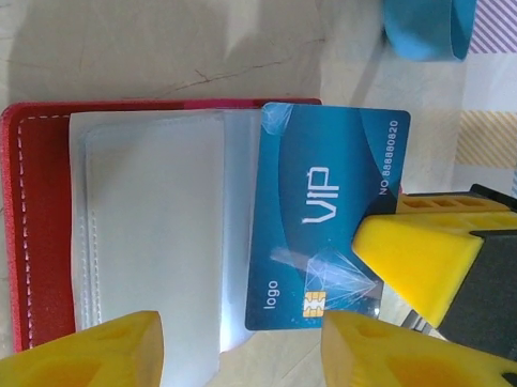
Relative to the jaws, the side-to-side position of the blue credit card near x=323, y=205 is 1.2 inches right.
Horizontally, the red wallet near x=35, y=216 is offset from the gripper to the left.
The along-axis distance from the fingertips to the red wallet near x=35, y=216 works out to 0.6 inches.
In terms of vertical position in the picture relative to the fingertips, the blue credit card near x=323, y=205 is further up.
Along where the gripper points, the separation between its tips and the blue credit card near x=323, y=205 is 2.4 inches.
